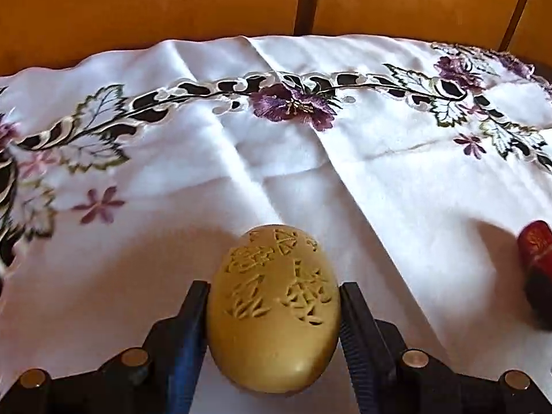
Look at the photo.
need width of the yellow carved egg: Around 3.9 centimetres across.
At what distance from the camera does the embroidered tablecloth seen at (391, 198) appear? The camera is 19.9 centimetres from the embroidered tablecloth.
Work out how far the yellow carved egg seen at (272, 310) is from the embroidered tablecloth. Approximately 13.0 centimetres.
